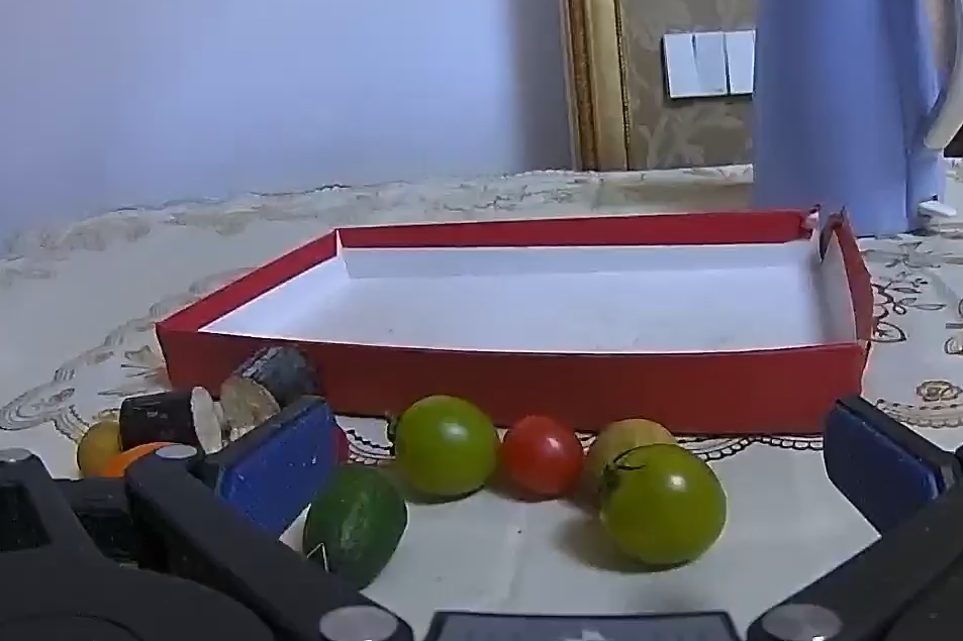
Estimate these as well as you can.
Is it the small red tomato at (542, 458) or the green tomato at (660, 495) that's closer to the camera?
green tomato
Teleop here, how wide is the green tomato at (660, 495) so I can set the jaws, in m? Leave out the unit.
0.035
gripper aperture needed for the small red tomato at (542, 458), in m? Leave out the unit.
0.027
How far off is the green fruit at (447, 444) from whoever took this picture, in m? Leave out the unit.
0.233
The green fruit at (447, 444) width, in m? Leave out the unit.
0.034
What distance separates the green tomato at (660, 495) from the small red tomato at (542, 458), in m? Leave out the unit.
0.054
